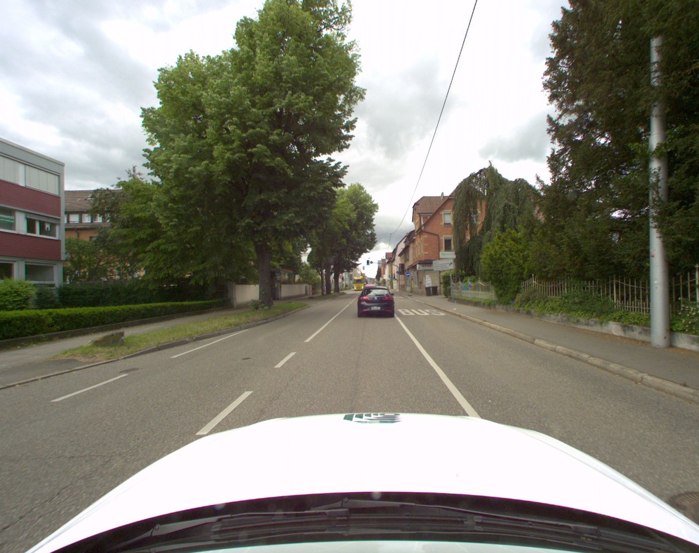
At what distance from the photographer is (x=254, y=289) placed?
29249 mm

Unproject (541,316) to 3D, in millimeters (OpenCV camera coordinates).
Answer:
(6992, 1414, 12137)

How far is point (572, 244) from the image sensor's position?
9675 millimetres

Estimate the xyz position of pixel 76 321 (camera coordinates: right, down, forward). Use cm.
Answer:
(-913, 149, 1207)

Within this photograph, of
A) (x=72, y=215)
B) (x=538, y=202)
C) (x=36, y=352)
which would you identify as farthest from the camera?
(x=72, y=215)

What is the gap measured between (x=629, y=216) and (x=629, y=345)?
287 cm

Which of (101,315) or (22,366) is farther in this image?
(101,315)

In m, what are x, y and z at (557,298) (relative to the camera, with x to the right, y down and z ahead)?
(7.07, 0.76, 11.34)

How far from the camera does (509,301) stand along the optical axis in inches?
603

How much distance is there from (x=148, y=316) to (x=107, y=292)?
1174cm

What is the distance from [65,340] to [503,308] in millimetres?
16670

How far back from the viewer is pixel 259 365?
7.00 m

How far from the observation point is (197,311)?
66.7 ft

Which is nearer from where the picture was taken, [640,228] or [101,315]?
[640,228]

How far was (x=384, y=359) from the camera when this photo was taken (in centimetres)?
691

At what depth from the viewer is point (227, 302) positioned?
24.3 m

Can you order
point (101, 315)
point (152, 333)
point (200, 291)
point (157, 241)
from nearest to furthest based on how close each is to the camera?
point (152, 333)
point (101, 315)
point (157, 241)
point (200, 291)

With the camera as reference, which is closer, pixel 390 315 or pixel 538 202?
pixel 538 202

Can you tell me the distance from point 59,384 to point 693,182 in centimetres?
1217

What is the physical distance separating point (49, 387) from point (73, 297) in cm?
2318

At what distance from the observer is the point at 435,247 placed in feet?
128

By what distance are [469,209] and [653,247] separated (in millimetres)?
23125

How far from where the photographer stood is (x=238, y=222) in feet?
59.3
